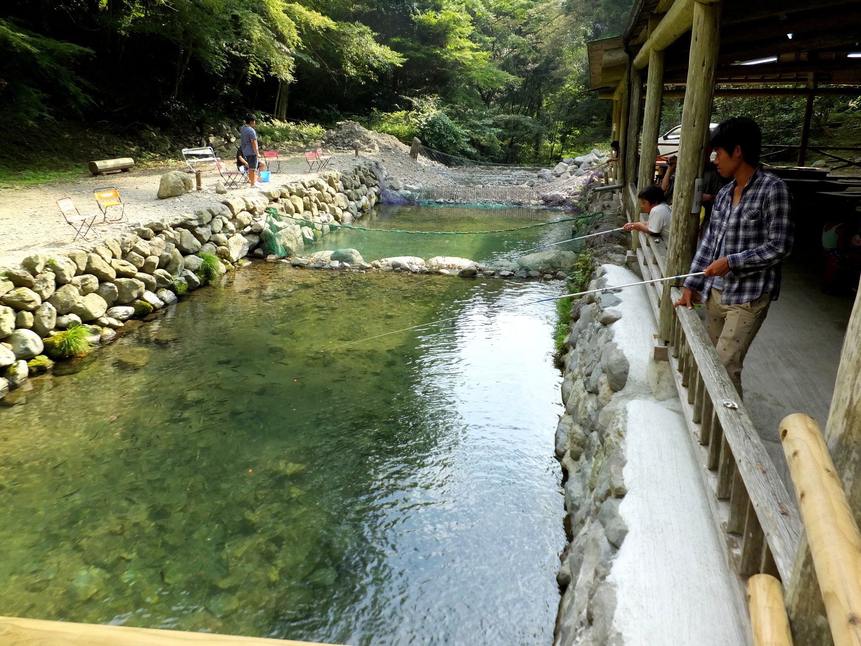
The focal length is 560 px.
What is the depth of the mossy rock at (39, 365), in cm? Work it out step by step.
Edges: (28, 370), (54, 361)
Actual size ≈ 26.5 cm
Size in the image = √((54 - 28)² + (370 - 361)²) = 28 px
Depth = focal length × actual size / size in the image = 560 × 26.5 / 28 = 530.0 cm
